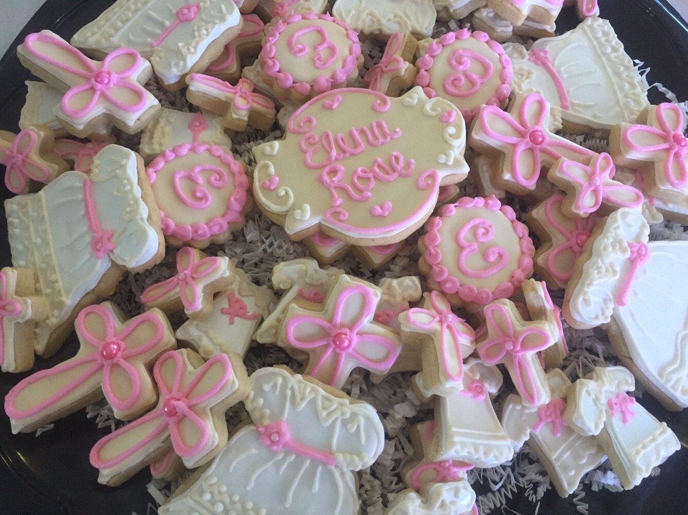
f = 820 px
camera depth of the pink cross cookie at (96, 370) (cm): 39.8
measured distance pixel (366, 123) to the pink cross cookie at (96, 370) (cm): 19.0
line length pixel (568, 207) to pixel (110, 318) (cm): 24.4
pixel (110, 318) distance to camera (cm): 40.8
pixel (366, 123) depth (from camera) (cm): 44.5
pixel (568, 207) distance to camera (cm): 43.6
pixel (538, 309) range from camera (cm): 40.9
